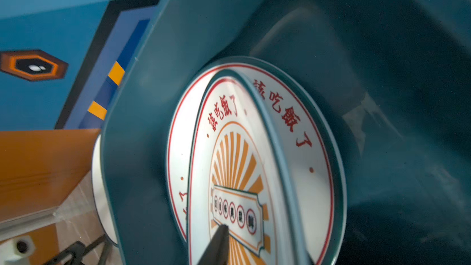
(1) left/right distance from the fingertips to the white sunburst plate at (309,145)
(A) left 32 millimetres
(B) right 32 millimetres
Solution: (B)
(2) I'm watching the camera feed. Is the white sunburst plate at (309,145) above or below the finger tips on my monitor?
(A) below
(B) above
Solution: (B)
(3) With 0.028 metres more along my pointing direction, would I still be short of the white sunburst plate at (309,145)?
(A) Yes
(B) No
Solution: (A)
